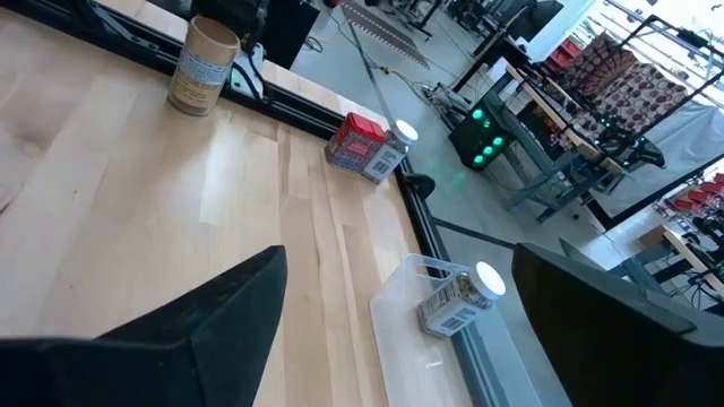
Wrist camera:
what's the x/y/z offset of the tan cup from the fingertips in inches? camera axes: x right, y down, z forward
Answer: (-7.6, -7.7, 12.9)
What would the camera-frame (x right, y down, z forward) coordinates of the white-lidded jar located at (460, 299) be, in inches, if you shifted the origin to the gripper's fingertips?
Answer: (4.1, 3.4, 12.2)
